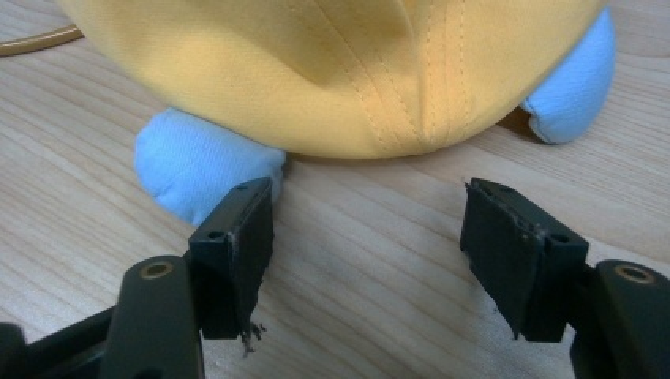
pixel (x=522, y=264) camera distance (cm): 7
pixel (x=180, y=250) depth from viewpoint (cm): 11
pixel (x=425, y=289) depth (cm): 10
